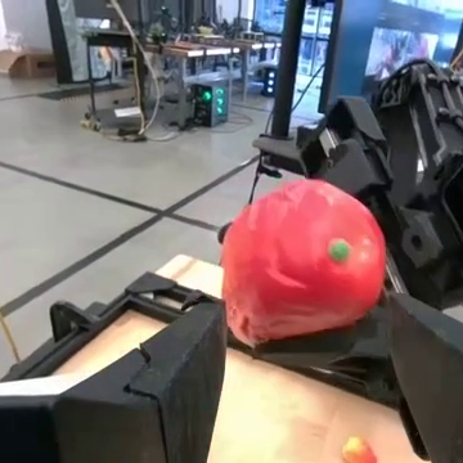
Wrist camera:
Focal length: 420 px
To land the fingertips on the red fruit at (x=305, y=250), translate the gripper 0.1 centimetres right, 1.0 centimetres up and 1.7 centimetres forward.
